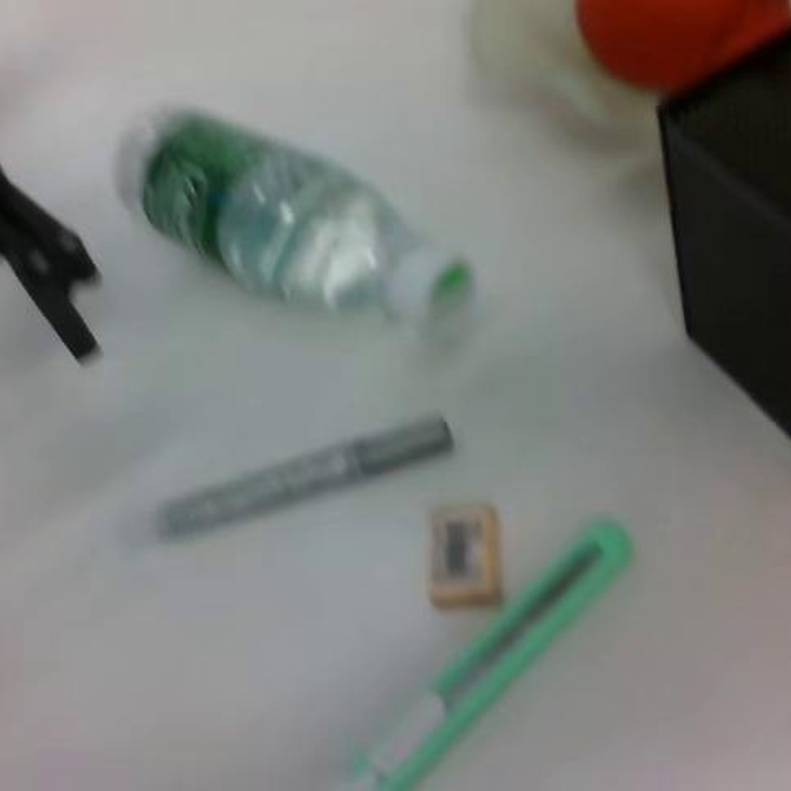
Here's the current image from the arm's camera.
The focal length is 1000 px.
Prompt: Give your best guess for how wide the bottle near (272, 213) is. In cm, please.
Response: 5.7 cm.

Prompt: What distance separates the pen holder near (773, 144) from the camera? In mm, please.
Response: 253 mm.

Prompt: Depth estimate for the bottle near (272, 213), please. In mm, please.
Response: 387 mm.

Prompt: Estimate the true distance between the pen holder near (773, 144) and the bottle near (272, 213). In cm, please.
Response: 19.3 cm.

